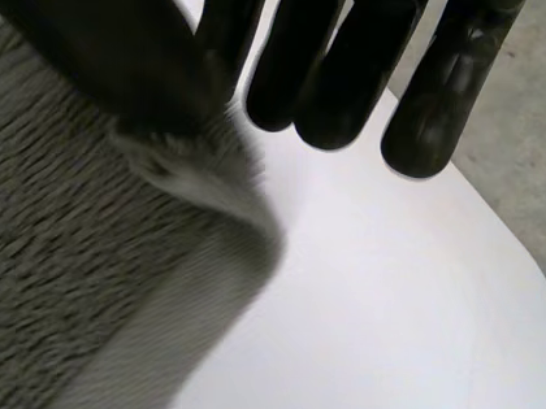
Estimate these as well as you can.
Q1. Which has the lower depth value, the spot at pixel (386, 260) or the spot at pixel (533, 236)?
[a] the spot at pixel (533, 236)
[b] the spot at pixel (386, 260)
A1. [b] the spot at pixel (386, 260)

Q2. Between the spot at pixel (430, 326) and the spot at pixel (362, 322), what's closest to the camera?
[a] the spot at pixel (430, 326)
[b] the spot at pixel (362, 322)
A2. [b] the spot at pixel (362, 322)

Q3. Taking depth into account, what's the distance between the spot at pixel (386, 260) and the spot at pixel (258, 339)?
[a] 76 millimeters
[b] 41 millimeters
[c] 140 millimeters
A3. [c] 140 millimeters

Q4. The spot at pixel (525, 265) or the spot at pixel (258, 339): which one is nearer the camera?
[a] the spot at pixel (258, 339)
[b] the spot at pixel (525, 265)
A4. [a] the spot at pixel (258, 339)

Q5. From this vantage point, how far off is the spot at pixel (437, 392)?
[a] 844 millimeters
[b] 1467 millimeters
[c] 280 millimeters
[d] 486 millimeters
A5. [c] 280 millimeters

